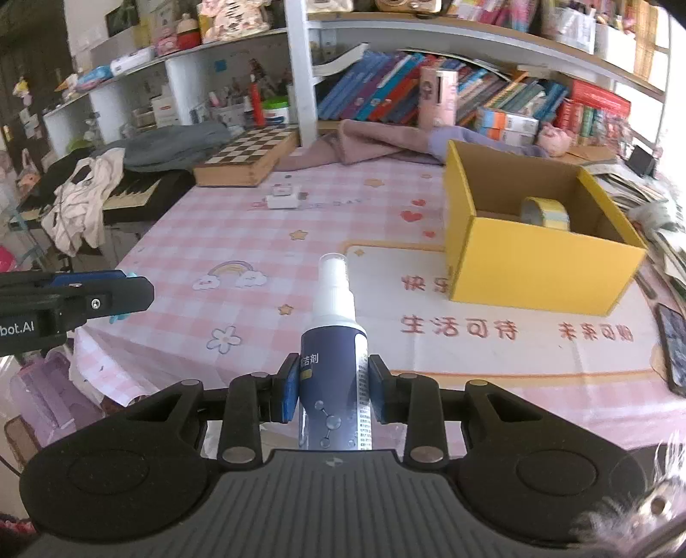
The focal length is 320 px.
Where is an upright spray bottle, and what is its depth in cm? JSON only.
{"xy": [333, 344], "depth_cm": 13.0}
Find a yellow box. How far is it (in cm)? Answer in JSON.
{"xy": [536, 262], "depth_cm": 28.9}
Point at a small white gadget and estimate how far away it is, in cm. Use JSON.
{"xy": [283, 198], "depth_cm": 51.1}
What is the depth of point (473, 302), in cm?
35.5
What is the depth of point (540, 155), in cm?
58.0
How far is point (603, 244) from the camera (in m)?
0.247
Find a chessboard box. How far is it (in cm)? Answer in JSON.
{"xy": [247, 157], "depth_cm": 59.8}
